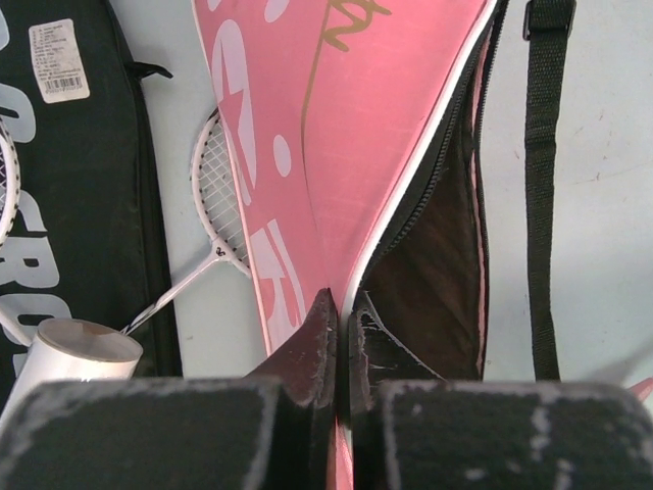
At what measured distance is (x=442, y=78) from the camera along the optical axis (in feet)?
0.43

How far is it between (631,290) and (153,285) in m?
0.44

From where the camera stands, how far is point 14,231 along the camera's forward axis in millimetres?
346

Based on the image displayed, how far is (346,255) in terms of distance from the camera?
129 mm

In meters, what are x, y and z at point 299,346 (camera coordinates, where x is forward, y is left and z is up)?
(0.096, 0.006, -0.022)

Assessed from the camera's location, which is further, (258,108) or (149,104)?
(149,104)

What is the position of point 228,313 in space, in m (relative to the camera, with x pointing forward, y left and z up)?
(0.373, 0.082, -0.058)

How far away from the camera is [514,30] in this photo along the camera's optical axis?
1.351 ft

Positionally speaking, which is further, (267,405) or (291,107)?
(291,107)

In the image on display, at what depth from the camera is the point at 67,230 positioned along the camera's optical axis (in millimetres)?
352

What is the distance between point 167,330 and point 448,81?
308 mm

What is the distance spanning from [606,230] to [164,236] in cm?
41.2

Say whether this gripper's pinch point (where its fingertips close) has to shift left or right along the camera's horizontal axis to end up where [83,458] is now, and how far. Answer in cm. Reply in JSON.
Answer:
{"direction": "left", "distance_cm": 2.4}

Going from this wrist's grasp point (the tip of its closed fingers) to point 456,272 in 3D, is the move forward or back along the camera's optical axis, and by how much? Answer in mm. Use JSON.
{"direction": "forward", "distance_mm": 129}

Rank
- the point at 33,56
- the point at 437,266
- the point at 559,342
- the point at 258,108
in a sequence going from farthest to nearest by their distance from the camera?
the point at 559,342 → the point at 33,56 → the point at 437,266 → the point at 258,108

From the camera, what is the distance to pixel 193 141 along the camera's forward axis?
1.231 ft

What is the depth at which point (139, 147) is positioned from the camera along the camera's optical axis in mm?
357

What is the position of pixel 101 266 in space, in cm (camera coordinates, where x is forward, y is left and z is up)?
(35.6, 17.8, -1.7)

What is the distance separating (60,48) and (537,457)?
42.0cm

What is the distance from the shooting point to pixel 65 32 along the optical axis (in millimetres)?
348

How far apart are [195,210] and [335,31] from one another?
0.829 feet

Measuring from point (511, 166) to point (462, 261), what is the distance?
0.601 ft

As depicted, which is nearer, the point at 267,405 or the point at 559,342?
the point at 267,405

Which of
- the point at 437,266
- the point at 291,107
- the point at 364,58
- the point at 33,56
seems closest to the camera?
the point at 364,58

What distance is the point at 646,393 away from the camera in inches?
15.40

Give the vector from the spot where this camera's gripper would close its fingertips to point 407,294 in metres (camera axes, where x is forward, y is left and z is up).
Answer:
(0.149, -0.049, -0.016)

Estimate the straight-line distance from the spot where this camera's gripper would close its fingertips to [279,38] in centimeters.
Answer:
10.9
